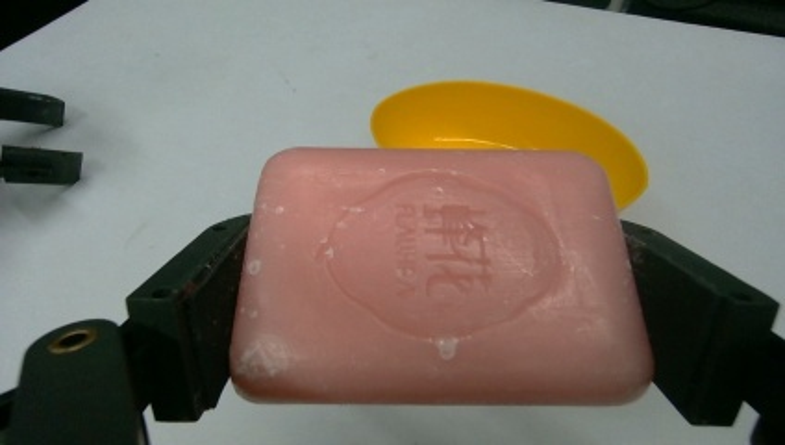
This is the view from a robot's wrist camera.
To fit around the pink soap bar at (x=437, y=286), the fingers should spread 1.9 in.
